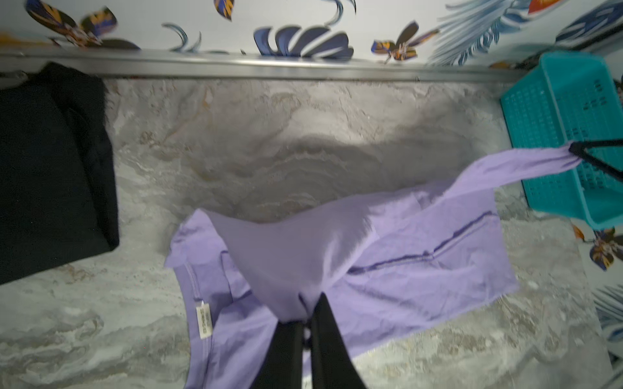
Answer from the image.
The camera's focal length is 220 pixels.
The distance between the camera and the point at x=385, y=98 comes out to forty-five centimetres.
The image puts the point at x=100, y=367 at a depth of twenty-six centimetres.
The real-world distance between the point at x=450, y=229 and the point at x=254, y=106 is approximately forty-three centimetres.
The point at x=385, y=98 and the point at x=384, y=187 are eighteen centimetres apart.
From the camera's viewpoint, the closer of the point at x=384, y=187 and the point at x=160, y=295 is the point at x=160, y=295.
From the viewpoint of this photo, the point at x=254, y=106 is thirty-seven centimetres away.
